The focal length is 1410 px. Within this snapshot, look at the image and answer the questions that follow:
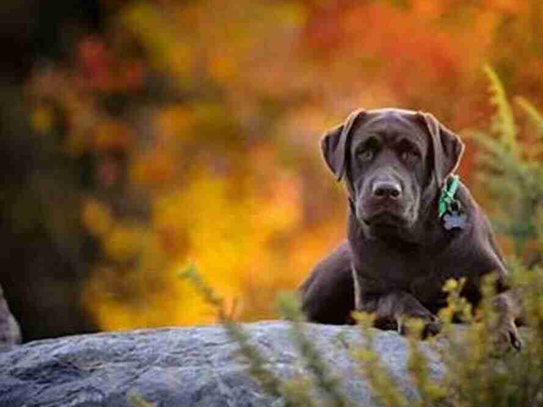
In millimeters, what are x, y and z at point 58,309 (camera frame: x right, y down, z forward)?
(-1516, 751, 10024)

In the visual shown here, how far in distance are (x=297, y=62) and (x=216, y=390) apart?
899 centimetres

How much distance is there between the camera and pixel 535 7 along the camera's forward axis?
784 cm

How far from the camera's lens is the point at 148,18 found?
36.5ft

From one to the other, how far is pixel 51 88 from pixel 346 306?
18.9 feet

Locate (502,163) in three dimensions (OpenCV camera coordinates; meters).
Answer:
(1.16, -0.20, 7.02)

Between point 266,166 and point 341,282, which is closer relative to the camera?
point 341,282

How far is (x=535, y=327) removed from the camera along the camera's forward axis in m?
3.36

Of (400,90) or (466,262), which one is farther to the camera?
(400,90)

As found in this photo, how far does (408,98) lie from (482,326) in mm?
6598

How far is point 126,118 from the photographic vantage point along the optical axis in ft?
37.7

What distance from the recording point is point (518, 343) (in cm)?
449

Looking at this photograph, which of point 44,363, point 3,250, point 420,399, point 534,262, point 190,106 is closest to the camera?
point 420,399

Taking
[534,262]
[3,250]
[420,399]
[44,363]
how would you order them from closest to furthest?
[420,399] < [44,363] < [534,262] < [3,250]

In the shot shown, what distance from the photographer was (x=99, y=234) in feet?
35.8

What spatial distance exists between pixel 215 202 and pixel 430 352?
7.67m

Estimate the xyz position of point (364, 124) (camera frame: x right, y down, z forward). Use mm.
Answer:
(322, -274, 4841)

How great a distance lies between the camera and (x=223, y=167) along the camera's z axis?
12933 mm

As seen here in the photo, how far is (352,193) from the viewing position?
4.83 m

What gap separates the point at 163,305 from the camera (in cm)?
1104

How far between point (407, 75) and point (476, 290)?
552cm

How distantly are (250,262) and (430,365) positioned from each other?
25.3 ft

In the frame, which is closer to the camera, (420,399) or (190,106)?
(420,399)
